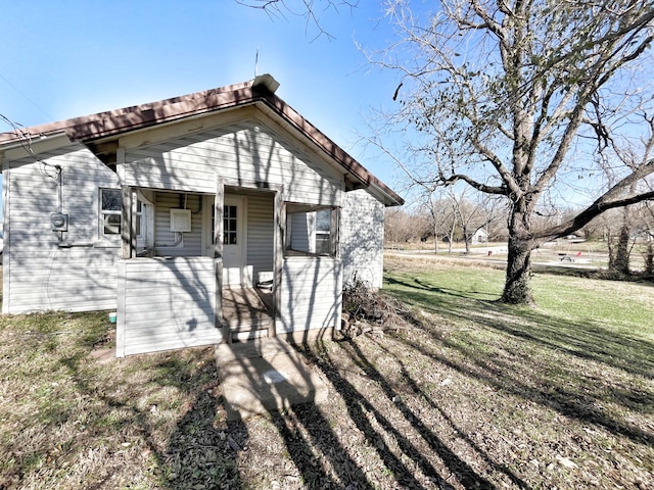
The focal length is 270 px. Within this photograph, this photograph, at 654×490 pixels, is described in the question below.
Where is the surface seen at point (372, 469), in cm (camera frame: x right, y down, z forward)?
(38, 187, 228)

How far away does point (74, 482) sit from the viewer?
6.74ft

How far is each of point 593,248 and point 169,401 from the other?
56140 millimetres

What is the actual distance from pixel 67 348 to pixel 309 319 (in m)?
3.70

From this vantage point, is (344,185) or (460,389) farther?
(344,185)

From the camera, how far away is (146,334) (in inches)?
154

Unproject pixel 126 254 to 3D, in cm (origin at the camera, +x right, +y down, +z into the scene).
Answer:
(-275, 13, 375)

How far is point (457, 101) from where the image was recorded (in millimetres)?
4598

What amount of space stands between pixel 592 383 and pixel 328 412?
3.81 meters

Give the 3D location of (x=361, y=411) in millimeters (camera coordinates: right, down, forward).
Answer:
(375, 1832, 3006)

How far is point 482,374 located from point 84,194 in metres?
8.48

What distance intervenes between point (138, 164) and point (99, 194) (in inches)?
143

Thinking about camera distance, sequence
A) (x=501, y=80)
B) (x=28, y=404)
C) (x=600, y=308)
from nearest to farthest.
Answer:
(x=28, y=404), (x=501, y=80), (x=600, y=308)

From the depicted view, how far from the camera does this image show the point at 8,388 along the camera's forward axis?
3.18m

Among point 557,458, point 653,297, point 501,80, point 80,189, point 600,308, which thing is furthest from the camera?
point 653,297

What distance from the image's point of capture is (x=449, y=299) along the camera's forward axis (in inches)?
366

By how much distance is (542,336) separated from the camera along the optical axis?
18.7 feet

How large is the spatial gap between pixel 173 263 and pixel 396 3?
6313 mm

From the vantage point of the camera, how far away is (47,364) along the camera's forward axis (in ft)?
12.2

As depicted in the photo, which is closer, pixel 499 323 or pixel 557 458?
pixel 557 458

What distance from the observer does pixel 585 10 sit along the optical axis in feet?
10.1

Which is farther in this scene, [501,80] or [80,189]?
[80,189]

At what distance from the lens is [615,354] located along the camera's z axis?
4984mm
